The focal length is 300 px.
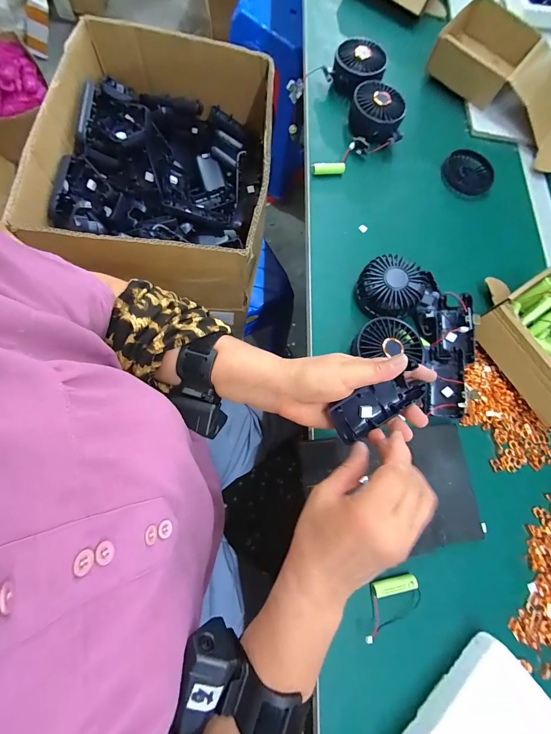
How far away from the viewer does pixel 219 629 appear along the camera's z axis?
22.0cm

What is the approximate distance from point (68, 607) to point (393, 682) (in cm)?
35.2

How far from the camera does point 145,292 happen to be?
290 millimetres

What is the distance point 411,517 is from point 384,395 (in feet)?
0.386

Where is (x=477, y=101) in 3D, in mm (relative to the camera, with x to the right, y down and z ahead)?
(359, -472, 546)

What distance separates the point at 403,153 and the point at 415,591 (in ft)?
2.091

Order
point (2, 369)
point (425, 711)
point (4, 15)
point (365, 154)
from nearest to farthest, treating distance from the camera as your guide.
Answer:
1. point (2, 369)
2. point (425, 711)
3. point (365, 154)
4. point (4, 15)

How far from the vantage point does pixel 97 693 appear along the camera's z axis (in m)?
0.152

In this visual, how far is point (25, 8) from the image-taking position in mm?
1116

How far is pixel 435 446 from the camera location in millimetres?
379

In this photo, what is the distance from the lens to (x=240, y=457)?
21.71 inches

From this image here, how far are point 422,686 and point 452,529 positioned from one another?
161 millimetres

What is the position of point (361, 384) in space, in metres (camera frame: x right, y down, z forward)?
(0.075, 0.015, 0.266)

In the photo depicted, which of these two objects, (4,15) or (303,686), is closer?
(303,686)

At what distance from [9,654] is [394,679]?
0.371m

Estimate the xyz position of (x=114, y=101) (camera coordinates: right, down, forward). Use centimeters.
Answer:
(-22.8, -37.4, 42.5)

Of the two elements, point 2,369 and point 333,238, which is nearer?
point 2,369

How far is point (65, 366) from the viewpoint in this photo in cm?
17.9

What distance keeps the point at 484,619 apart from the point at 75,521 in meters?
0.437

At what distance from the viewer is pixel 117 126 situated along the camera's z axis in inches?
16.66

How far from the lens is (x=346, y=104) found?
0.521m

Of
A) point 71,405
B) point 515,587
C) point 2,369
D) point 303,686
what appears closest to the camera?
point 2,369

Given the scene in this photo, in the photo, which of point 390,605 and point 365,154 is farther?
point 365,154
